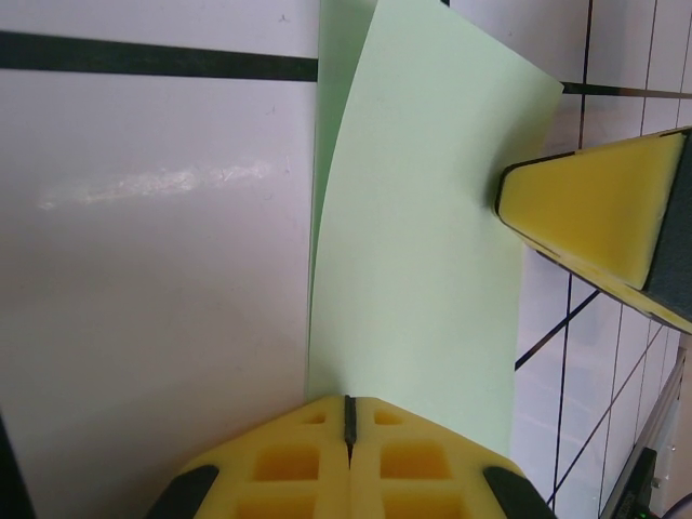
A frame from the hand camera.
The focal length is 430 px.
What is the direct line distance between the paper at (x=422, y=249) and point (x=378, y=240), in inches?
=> 0.7
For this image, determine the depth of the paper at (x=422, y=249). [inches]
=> 4.2
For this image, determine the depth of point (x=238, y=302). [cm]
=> 7.3
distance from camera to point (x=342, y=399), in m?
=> 0.088
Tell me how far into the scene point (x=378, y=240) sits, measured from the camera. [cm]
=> 9.6
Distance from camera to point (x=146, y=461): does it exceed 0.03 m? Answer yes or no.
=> Yes
